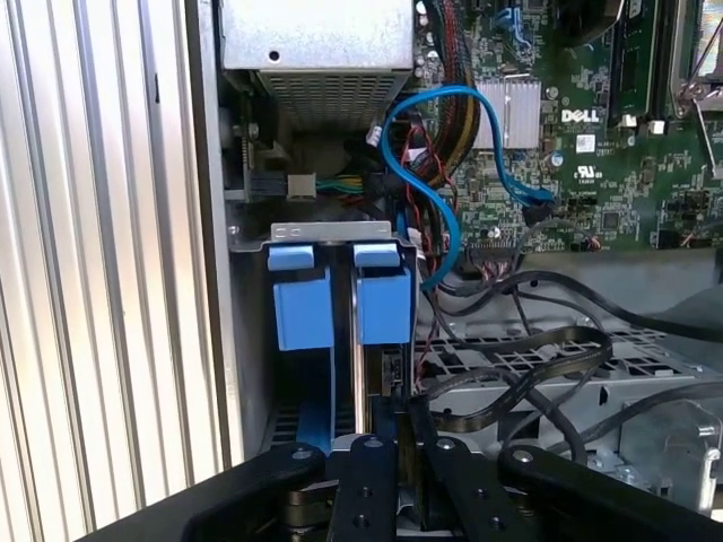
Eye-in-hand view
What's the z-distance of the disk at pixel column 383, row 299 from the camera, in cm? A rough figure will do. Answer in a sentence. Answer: From where the picture was taken, the disk at pixel column 383, row 299 is about 17 centimetres away.
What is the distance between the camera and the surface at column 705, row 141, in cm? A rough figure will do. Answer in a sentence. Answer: The surface at column 705, row 141 is at a depth of 31 centimetres.
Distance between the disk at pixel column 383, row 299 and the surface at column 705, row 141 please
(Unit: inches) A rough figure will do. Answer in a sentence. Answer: Measured point to point, the disk at pixel column 383, row 299 and the surface at column 705, row 141 are 11 inches apart.
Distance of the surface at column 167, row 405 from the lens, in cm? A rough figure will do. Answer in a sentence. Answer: Looking through the camera, the surface at column 167, row 405 is about 32 centimetres away.
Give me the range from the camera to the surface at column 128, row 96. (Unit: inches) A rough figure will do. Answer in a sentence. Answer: The camera sees the surface at column 128, row 96 at a depth of 11 inches.
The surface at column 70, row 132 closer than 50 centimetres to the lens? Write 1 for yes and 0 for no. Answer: 1
